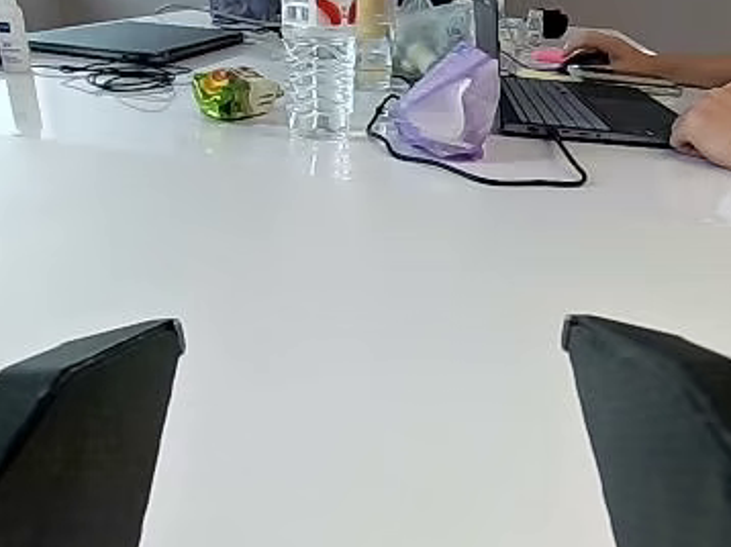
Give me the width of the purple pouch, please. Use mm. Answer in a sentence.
The width of the purple pouch is 81 millimetres.
